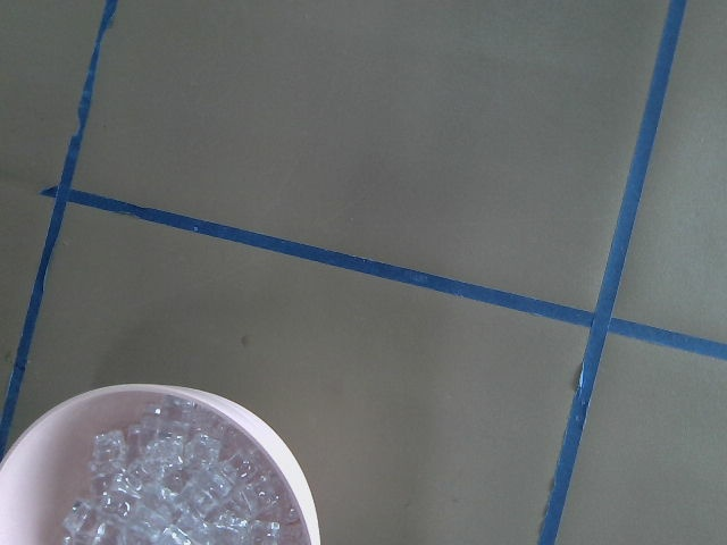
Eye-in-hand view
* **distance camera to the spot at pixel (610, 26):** 35 cm
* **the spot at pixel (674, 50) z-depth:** 35 cm
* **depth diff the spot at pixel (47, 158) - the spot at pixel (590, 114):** 6 cm
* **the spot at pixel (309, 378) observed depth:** 37 cm
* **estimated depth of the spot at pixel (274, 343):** 38 cm
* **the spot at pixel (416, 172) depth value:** 37 cm
